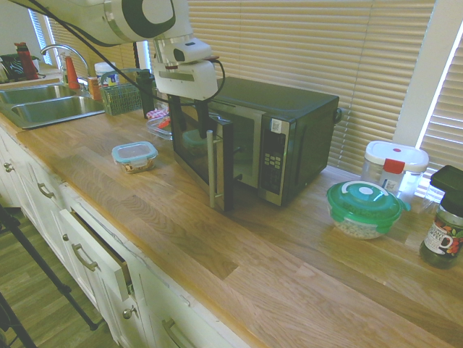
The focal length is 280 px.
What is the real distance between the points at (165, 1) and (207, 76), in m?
0.146
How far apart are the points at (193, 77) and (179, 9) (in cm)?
12.6
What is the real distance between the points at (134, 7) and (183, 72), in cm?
16.3
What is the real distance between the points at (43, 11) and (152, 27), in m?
0.174
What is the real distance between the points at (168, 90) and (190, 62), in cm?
14.0
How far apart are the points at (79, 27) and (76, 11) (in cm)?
3.1
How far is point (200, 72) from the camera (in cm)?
55.8
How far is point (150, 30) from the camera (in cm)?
49.4
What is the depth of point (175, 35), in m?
0.562
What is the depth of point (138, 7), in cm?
46.5
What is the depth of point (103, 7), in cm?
48.6
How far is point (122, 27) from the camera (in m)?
0.488
